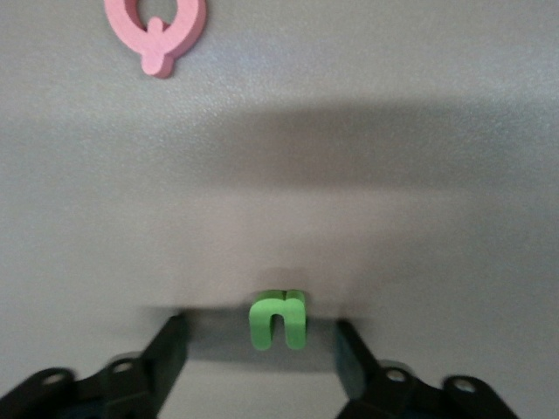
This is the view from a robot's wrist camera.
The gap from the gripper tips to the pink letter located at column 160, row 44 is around 13.4 cm.
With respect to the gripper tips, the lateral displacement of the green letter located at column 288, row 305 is 1.3 cm to the right.
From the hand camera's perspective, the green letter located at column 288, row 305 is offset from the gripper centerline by 2.7 cm up.
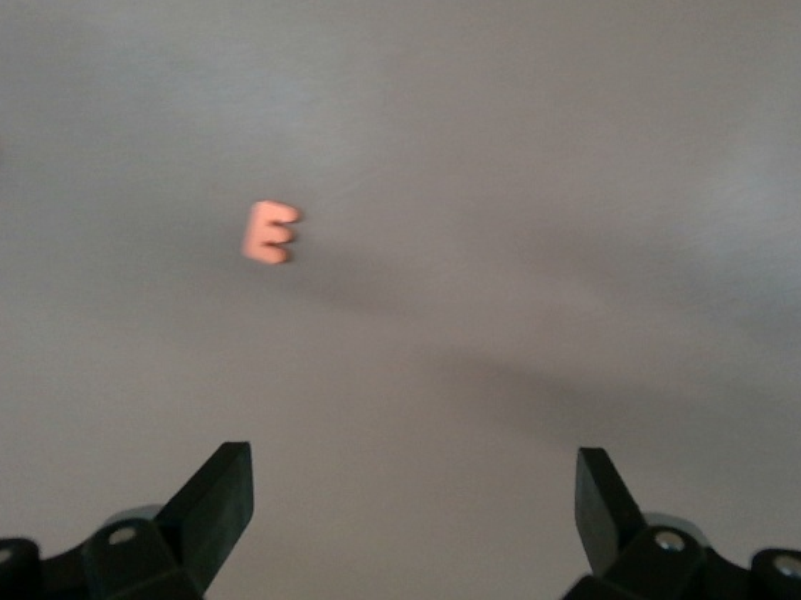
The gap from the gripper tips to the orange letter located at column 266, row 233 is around 18.2 cm.
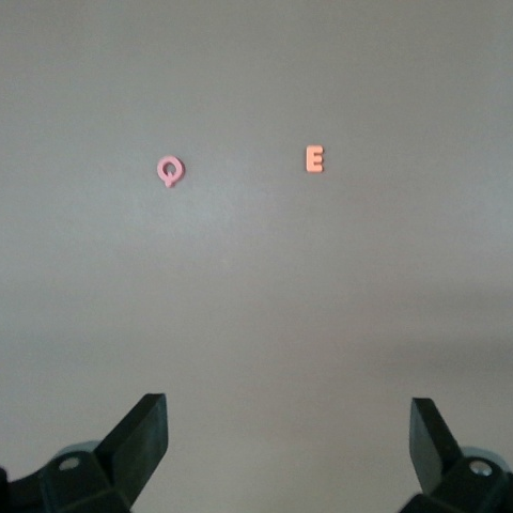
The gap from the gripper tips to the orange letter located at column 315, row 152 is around 42.1 cm.
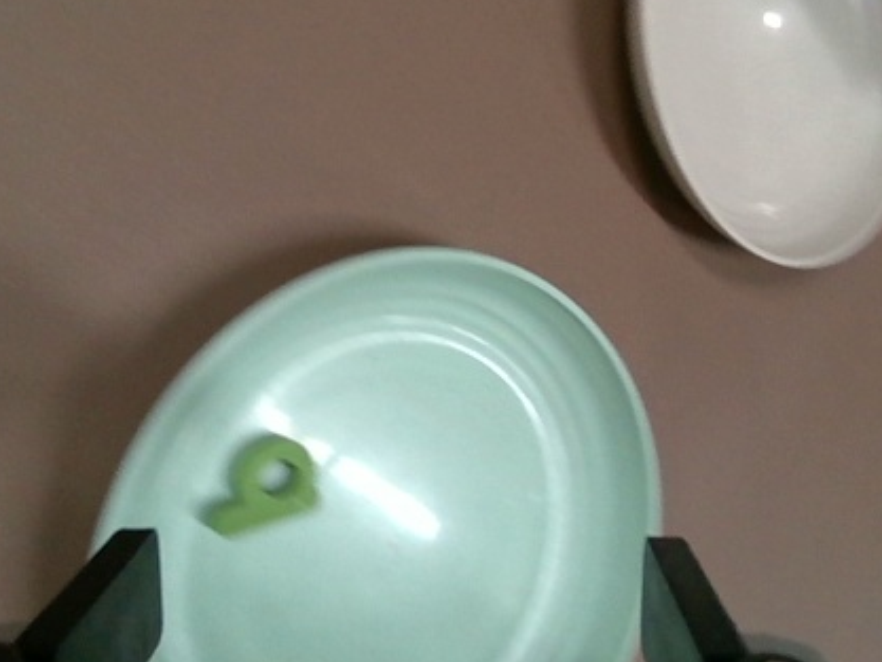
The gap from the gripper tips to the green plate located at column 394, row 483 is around 11.2 cm.
